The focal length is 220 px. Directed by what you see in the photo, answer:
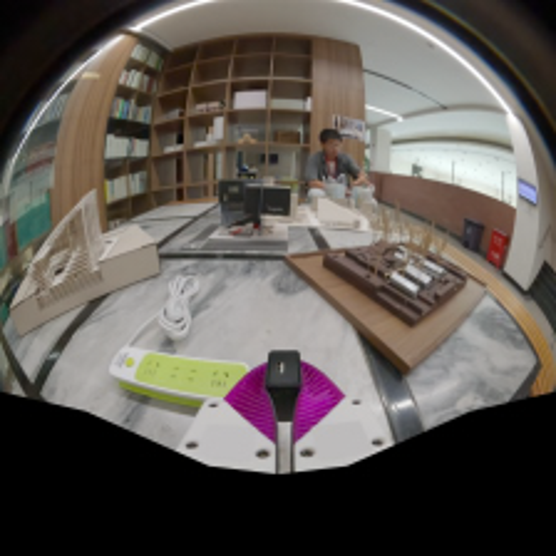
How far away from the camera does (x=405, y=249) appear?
621 millimetres

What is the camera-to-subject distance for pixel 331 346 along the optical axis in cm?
32.2

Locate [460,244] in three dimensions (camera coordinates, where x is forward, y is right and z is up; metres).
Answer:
(3.048, 3.554, 0.643)

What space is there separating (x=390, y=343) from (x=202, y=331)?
0.315 metres

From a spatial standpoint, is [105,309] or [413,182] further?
[413,182]

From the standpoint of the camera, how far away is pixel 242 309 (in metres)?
0.404

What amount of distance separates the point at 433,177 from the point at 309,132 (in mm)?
4892

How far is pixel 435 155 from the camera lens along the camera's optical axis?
431.9cm

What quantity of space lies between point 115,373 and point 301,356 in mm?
269

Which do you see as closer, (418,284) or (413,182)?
(418,284)

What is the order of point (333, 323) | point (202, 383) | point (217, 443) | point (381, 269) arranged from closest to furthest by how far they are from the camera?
1. point (217, 443)
2. point (202, 383)
3. point (333, 323)
4. point (381, 269)

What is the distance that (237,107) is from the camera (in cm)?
215.6

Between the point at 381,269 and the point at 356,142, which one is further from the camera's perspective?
the point at 356,142

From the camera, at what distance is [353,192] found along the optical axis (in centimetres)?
150.5

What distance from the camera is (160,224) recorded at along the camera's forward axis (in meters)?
1.007

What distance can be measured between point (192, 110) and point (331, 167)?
2.195 m

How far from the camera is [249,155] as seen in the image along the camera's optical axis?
6939mm

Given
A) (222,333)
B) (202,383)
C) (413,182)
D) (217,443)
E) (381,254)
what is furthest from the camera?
(413,182)

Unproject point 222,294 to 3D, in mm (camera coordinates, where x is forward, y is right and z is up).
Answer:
(446, -118, -35)

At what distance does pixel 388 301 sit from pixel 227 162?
124.32 inches

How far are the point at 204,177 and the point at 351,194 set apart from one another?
2.674 metres

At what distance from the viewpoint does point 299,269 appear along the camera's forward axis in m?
0.522

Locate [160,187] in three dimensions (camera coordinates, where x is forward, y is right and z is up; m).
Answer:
(2.628, -1.725, 1.314)
